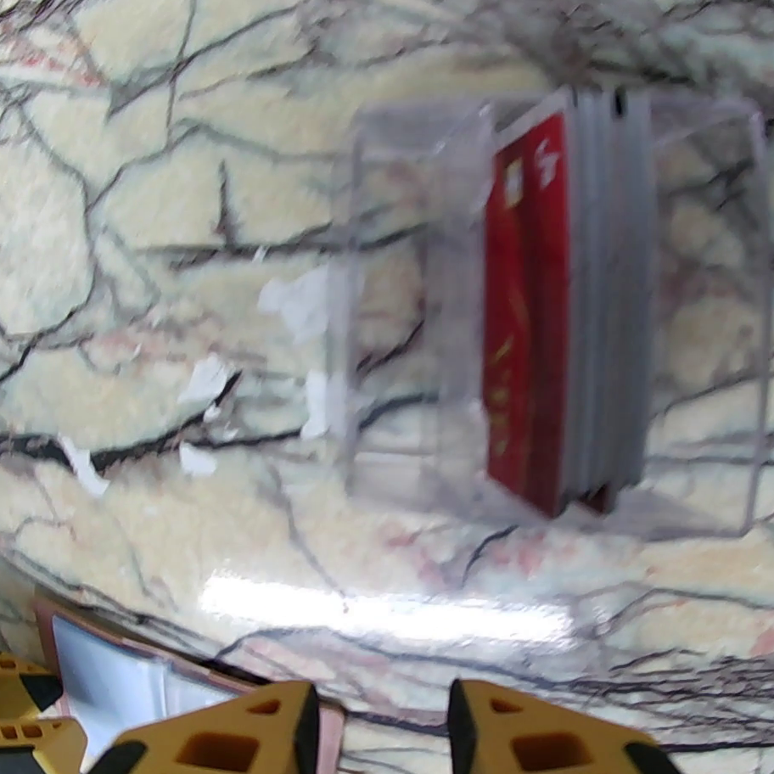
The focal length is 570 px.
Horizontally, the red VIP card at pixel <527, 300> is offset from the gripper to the right.
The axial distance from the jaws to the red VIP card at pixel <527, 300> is 62 mm.
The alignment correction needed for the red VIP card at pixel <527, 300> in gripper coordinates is 29 mm to the right and 42 mm up.
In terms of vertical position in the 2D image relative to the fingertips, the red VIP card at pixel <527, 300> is further up.
